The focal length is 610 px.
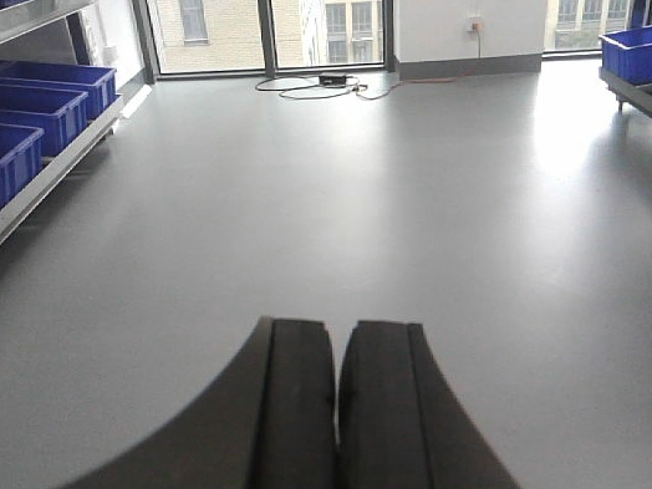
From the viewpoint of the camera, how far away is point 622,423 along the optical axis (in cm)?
129.9

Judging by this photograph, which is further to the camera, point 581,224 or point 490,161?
point 490,161

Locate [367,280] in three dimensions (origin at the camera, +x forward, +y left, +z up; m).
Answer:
(1.820, -0.124, -0.106)

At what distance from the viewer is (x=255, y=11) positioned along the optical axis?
12.827 feet

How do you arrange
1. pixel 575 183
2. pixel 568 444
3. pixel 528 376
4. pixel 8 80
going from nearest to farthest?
pixel 568 444 → pixel 528 376 → pixel 575 183 → pixel 8 80

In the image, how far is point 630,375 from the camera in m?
1.417

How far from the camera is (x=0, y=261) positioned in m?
2.073

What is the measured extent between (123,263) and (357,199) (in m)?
0.863

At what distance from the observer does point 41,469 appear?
50.25 inches

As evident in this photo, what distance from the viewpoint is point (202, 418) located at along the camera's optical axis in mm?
97

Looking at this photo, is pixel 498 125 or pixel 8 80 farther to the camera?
pixel 498 125

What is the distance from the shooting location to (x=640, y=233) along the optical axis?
1.955 metres

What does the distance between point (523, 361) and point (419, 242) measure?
61.4 cm

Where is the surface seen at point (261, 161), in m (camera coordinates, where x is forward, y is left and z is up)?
(2.738, 0.284, 0.373)

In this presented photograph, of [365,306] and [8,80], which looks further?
[8,80]

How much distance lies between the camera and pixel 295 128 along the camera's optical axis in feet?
10.176

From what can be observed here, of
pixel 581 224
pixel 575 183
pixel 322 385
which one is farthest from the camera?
pixel 575 183

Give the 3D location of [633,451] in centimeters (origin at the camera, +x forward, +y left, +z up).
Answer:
(123.5, -60.4, -40.5)

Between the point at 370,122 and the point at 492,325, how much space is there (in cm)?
171.9

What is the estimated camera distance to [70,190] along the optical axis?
2.580 metres

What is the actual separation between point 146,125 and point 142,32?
3.026 feet

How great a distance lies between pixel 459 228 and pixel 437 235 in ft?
0.300

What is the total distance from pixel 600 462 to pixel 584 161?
5.097 feet
